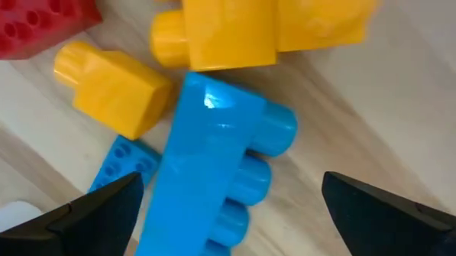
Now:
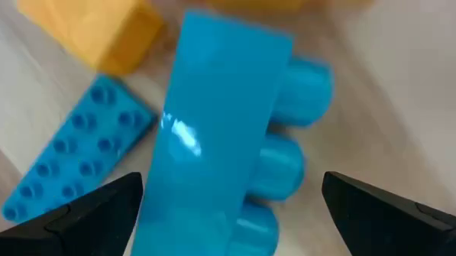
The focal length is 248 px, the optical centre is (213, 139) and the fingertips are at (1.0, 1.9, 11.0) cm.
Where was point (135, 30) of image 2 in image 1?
[155, 101]
